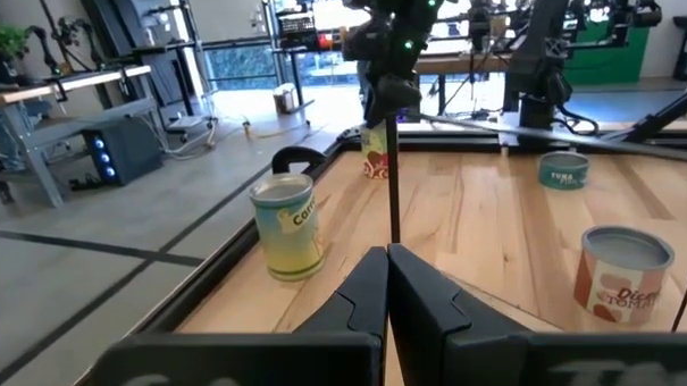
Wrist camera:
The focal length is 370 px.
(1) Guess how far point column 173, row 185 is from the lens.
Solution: 299 cm
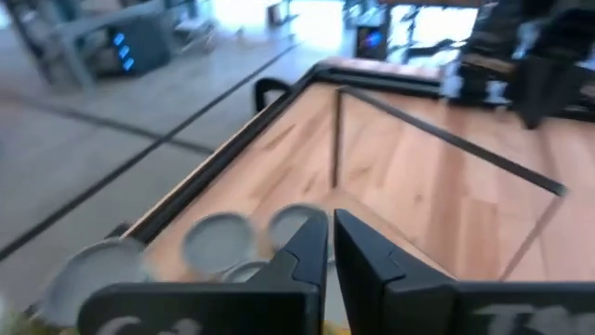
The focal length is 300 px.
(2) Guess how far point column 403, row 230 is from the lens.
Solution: 39 cm
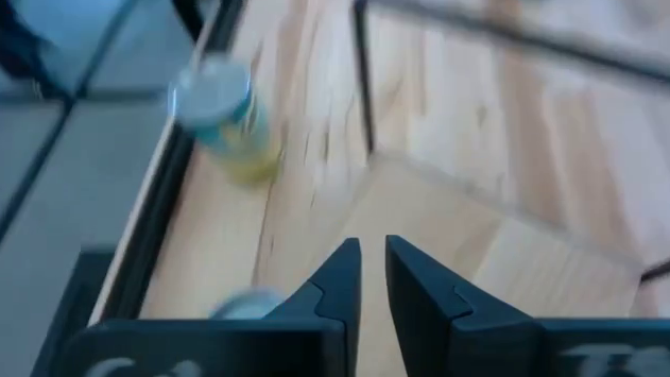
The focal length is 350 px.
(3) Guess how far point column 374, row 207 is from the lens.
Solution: 26 cm
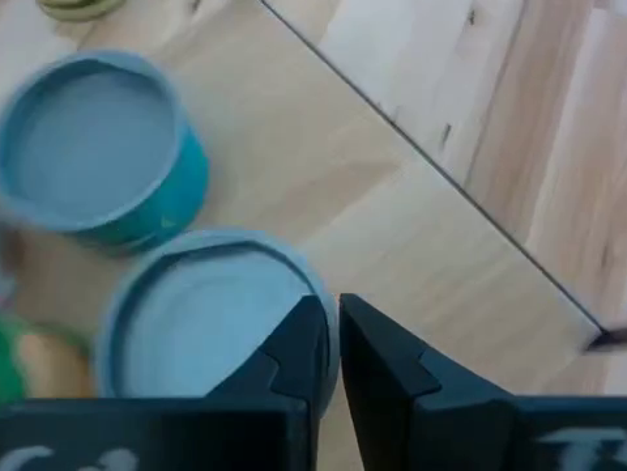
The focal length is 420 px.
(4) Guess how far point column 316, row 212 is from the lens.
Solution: 16 cm
